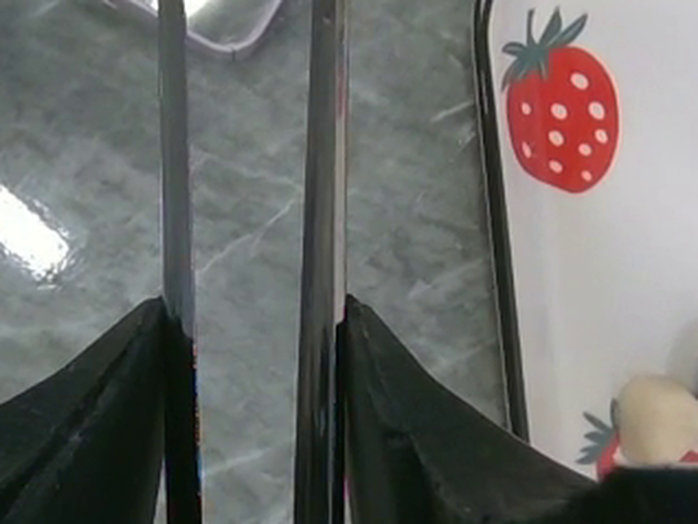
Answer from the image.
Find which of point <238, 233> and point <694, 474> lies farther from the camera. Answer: point <238, 233>
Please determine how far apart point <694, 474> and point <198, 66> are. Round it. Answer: ~27 cm
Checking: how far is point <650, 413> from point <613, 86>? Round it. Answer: ~12 cm
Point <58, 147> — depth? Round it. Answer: ~29 cm
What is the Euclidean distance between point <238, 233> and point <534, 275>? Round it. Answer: ~11 cm
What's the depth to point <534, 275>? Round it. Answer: ~31 cm
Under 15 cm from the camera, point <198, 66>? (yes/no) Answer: no
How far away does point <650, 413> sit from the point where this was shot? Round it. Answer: ~32 cm
